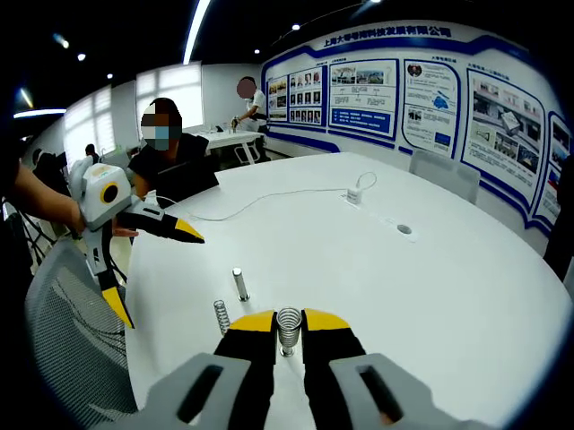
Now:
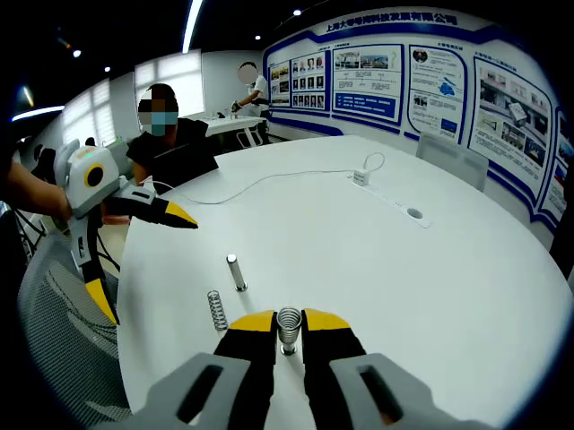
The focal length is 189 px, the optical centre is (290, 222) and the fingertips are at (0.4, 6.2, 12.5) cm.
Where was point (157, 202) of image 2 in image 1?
[167, 219]
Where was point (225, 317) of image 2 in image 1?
[230, 324]
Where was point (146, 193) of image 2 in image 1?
[156, 210]
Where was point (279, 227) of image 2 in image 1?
[278, 243]
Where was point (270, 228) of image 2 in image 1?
[270, 244]
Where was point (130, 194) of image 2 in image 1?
[141, 210]
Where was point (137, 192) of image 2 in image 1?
[148, 208]
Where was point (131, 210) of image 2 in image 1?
[141, 225]
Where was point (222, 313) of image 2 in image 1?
[228, 319]
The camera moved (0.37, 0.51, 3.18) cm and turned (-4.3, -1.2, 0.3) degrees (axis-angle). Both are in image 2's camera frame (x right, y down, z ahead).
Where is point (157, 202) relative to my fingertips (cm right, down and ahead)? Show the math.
Same point in image 1: (167, 219)
Lens distortion: too large to triangulate
Depth by eye ~ 19.5 cm
Right of the camera ~ -16.8 cm
Down from the camera ~ -2.4 cm
From the fingertips = (right, down, depth) - fingertips = (-16.8, -2.4, 19.5) - (0.4, 6.2, 12.5) = (-17.2, -8.6, 7.0) cm
Would the fingertips close on that exact spot? no
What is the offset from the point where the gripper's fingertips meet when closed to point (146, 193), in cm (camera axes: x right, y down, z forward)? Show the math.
Same point in image 1: (156, 210)
Lens distortion: too large to triangulate
Depth by eye ~ 19.4 cm
Right of the camera ~ -18.9 cm
Down from the camera ~ -3.7 cm
From the fingertips = (right, down, depth) - fingertips = (-18.9, -3.7, 19.4) - (0.4, 6.2, 12.5) = (-19.3, -9.9, 6.9) cm
Would the fingertips close on that exact spot? no
